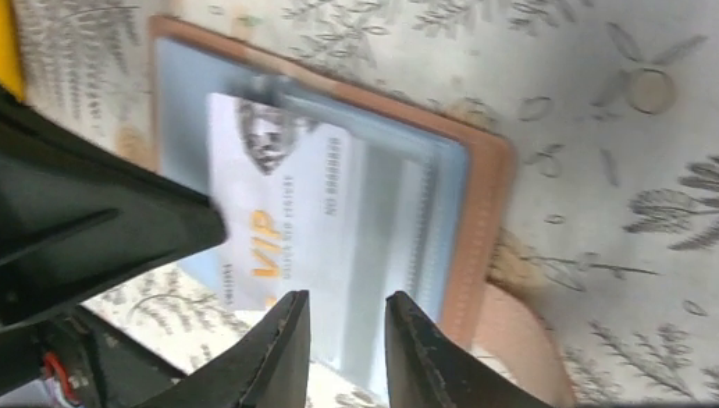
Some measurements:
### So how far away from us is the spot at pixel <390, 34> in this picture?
Around 6.5 inches.

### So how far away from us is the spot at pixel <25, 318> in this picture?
Around 7.6 inches.

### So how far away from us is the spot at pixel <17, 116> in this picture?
Around 7.6 inches.

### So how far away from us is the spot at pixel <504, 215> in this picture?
Around 6.2 inches.

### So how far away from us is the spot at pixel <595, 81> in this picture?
Around 5.2 inches.

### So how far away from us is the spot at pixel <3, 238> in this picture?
Around 7.6 inches.

